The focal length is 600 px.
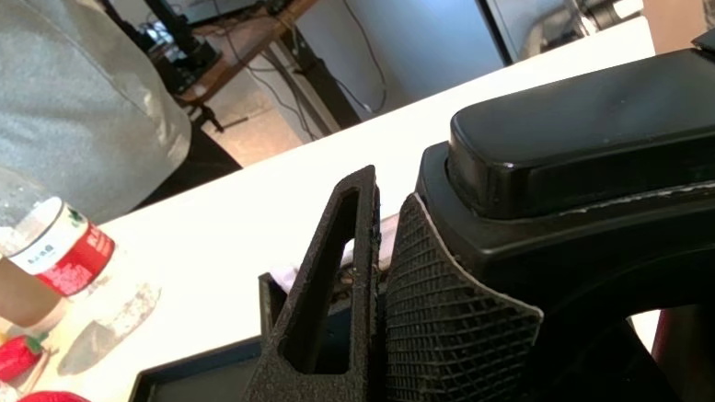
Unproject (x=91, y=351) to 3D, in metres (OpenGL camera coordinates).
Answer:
(-0.247, -0.141, -0.561)

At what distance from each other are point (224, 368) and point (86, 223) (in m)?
0.182

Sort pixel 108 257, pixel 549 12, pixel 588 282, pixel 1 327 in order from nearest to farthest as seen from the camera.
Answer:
pixel 588 282, pixel 108 257, pixel 1 327, pixel 549 12

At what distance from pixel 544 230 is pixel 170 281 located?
54.9 cm

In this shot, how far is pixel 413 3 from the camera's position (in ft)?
5.614

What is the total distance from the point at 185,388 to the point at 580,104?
0.435 meters

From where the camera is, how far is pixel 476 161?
0.073 metres

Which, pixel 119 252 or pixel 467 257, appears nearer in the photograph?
pixel 467 257

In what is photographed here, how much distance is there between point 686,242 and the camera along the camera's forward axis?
0.213ft

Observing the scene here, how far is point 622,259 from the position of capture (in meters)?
0.065

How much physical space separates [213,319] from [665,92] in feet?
1.521

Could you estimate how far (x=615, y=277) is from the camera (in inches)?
2.61

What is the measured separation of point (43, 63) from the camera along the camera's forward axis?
0.770 meters

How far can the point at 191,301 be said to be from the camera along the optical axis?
1.748ft

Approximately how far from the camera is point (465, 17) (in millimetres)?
1721

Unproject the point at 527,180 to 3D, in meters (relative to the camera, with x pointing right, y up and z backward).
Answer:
(0.020, 0.002, -0.068)

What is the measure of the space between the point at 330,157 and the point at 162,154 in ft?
1.323

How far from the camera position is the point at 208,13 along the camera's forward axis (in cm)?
129.9

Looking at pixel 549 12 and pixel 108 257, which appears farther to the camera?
pixel 549 12

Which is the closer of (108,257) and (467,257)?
(467,257)

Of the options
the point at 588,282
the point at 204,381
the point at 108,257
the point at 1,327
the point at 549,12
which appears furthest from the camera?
the point at 549,12

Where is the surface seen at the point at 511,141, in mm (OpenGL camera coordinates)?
(19, 7, -74)
